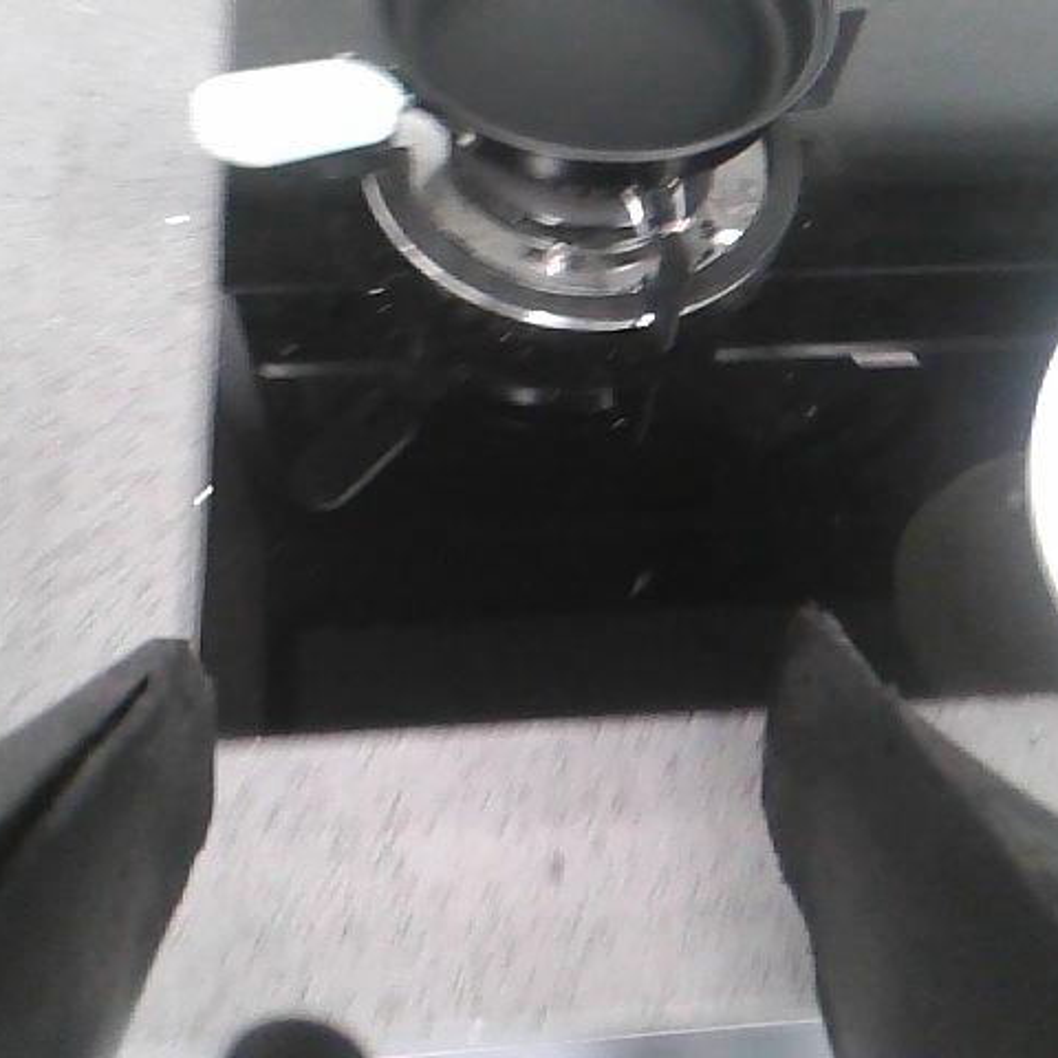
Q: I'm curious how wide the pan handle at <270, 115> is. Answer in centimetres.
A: 2.7 centimetres or so.
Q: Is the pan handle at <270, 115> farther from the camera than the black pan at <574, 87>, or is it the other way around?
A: I'd go with the black pan.
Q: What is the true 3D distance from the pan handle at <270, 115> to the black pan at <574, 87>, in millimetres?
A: About 122 millimetres apart.
